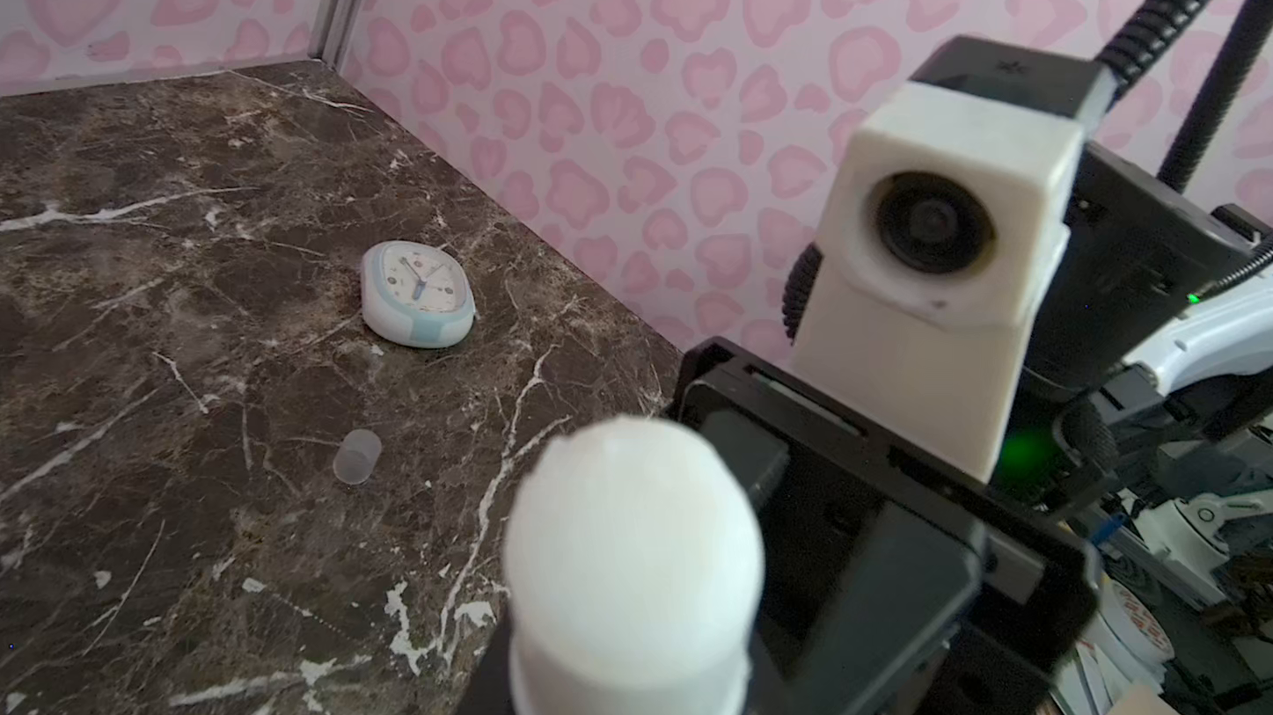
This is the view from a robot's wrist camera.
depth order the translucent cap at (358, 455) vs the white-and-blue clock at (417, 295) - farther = white-and-blue clock
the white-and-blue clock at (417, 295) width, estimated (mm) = 91
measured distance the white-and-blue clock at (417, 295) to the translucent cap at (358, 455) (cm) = 14.4
